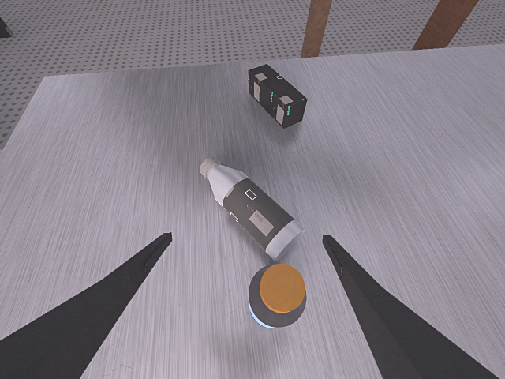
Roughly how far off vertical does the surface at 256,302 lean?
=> Roughly 24 degrees.
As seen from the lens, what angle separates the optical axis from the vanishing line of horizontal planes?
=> Roughly 58 degrees.
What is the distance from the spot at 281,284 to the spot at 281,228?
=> Roughly 3.7 inches.
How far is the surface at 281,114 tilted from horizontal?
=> Roughly 90 degrees.
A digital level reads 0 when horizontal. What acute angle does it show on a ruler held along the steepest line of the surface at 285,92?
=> Roughly 0 degrees.
